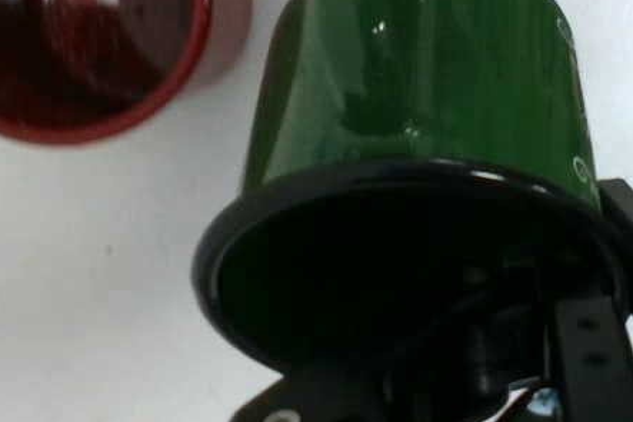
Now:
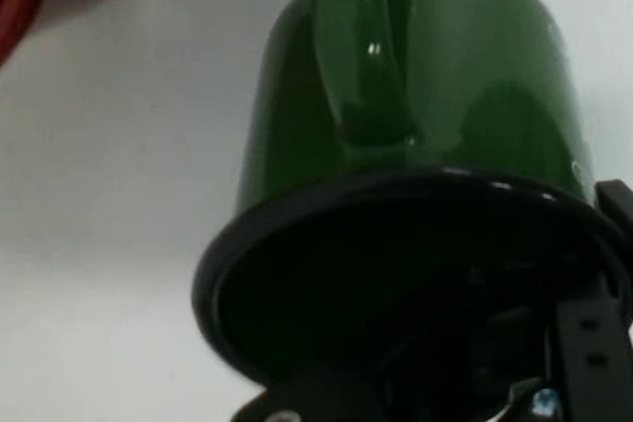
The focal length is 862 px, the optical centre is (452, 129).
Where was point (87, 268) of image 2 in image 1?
hidden
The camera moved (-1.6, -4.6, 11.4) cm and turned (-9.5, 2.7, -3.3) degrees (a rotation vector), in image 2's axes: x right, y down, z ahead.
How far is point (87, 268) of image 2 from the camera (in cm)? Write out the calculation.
Same point in image 1: hidden, so can't triangulate
Estimated depth ≈ 25.7 cm
